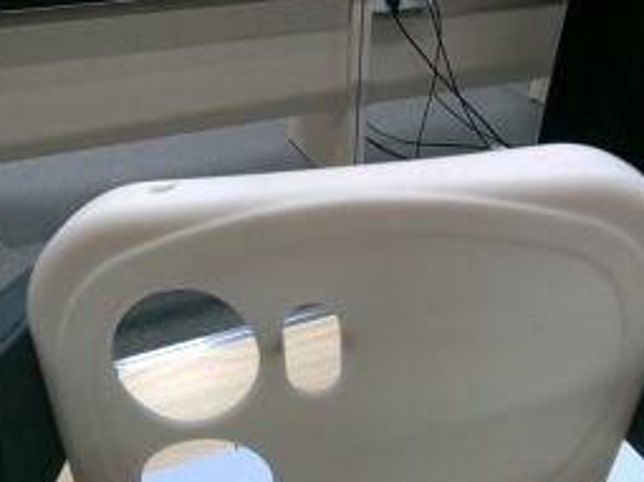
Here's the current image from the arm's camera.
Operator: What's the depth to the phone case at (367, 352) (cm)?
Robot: 7 centimetres.
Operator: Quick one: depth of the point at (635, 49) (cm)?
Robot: 122 centimetres.
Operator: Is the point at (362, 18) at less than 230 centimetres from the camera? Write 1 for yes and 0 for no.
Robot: 1
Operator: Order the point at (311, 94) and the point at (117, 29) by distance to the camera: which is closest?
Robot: The point at (117, 29).
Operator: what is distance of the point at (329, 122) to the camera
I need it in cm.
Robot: 179 centimetres.
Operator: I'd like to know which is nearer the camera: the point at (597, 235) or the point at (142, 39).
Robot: The point at (597, 235).
